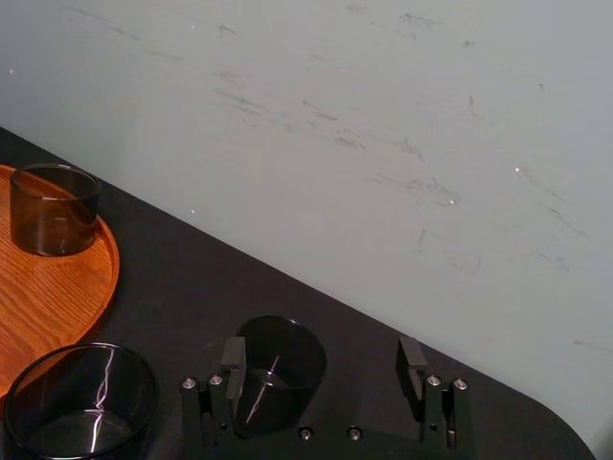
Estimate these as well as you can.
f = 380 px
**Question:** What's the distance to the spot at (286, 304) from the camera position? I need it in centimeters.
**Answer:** Approx. 40.1 centimeters.

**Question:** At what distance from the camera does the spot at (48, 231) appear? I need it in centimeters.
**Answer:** Approx. 32.3 centimeters.

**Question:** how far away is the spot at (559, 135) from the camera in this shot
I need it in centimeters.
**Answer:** Approx. 33.1 centimeters.

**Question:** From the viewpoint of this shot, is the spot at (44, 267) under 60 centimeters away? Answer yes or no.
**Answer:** Yes.

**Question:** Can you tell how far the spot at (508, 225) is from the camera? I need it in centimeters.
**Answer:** Approx. 36.9 centimeters.

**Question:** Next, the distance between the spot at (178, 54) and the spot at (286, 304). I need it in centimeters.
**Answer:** Approx. 29.8 centimeters.

